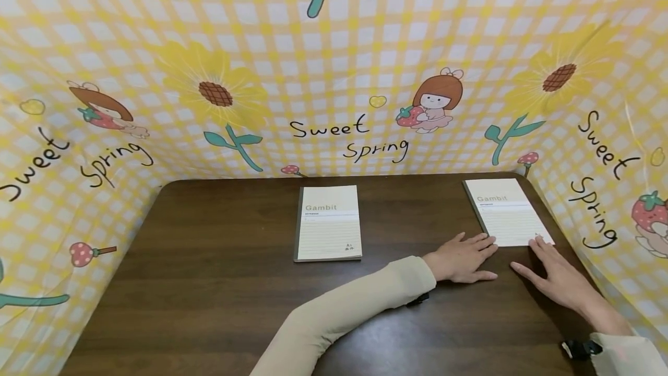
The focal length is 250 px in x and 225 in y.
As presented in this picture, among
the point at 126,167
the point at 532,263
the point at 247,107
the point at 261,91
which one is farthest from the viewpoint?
the point at 126,167

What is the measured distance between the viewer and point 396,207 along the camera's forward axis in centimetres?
62.8

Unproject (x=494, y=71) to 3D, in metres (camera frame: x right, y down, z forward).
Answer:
(0.263, -0.227, 0.446)

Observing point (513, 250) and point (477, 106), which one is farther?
point (513, 250)

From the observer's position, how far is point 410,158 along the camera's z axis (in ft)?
2.14

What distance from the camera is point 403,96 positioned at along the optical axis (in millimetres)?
480

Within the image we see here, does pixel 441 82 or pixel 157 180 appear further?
pixel 157 180

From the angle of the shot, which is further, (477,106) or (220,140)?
(220,140)

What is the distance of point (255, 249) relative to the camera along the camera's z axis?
0.58 meters

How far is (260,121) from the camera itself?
0.50 meters

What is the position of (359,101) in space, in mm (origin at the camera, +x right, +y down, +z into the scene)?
(29, -179, 474)

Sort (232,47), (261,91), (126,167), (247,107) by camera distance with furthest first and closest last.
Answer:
(126,167) > (247,107) > (261,91) > (232,47)

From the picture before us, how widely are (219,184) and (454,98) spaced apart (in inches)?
24.85

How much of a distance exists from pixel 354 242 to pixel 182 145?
446 millimetres

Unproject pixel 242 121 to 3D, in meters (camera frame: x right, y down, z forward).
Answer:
(-0.206, -0.149, 0.513)

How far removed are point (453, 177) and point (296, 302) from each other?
1.757 feet

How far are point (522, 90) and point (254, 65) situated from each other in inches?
19.13

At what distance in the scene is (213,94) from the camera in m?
0.45

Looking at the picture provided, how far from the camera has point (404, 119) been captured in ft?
1.75

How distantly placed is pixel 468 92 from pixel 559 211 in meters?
0.39

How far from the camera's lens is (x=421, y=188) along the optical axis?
68.0 cm

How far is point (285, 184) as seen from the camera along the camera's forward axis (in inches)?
27.84

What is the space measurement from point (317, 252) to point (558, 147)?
0.62 metres
